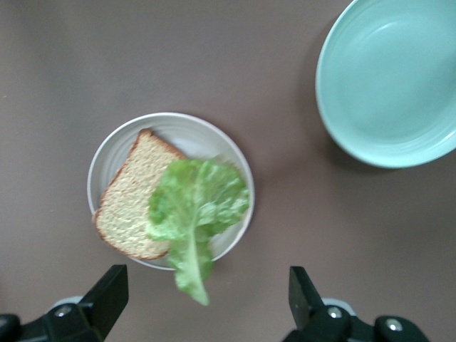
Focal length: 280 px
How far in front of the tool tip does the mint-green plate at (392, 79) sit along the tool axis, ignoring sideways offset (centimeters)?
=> 16.1 centimeters.
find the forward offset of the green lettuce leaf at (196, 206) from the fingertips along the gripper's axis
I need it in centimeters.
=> 15.3 centimeters.
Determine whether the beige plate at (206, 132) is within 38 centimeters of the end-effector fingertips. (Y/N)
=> Y.
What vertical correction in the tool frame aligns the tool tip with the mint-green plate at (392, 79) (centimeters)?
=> Up: 14.7 centimeters.
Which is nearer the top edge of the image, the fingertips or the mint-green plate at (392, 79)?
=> The mint-green plate at (392, 79).
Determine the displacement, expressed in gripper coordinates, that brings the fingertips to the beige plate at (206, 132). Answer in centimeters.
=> Left: 1.5 centimeters / up: 8.7 centimeters / forward: 16.3 centimeters.
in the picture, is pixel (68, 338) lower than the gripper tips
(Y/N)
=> Y.
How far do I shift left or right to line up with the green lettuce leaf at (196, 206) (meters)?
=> Left: 0.026 meters.
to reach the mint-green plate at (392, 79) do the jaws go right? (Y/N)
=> Y.
